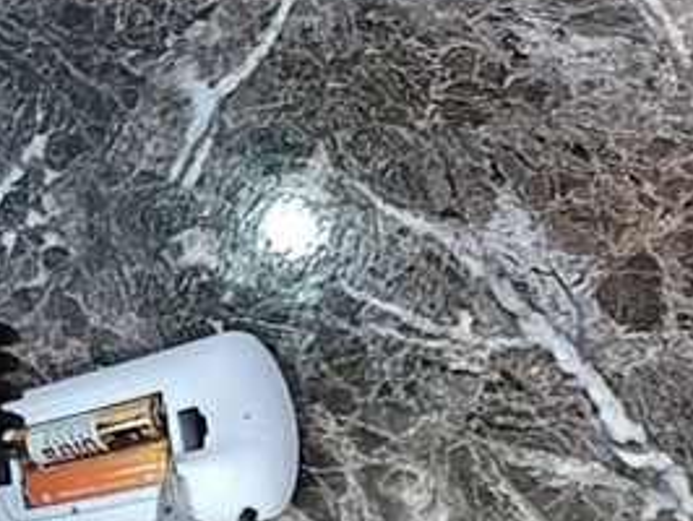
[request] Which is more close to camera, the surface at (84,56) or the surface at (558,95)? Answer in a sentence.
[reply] For the surface at (84,56) versus the surface at (558,95), closer to the camera is the surface at (558,95).
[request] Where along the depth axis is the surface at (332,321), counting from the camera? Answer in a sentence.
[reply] The z-distance from the camera to the surface at (332,321) is 21.7 centimetres.
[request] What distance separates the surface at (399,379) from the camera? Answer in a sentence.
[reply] The camera sees the surface at (399,379) at a depth of 20.8 centimetres.
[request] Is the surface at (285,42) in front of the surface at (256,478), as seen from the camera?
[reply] No
